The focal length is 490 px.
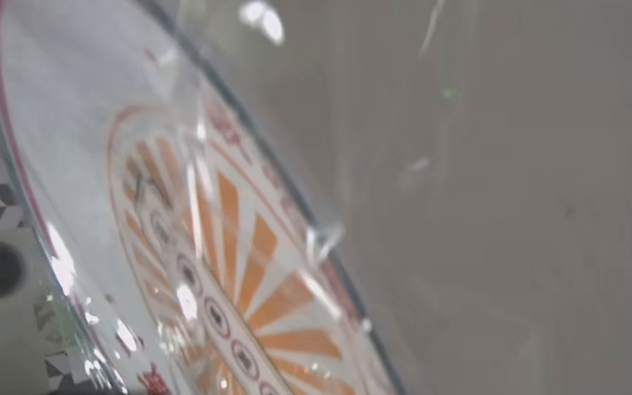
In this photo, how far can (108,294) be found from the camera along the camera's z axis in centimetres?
20.3

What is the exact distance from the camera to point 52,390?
21.3cm

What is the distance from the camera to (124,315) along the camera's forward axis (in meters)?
0.201

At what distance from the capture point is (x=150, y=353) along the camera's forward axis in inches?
7.73

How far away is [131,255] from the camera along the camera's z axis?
0.188 meters

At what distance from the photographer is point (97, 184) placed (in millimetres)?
183
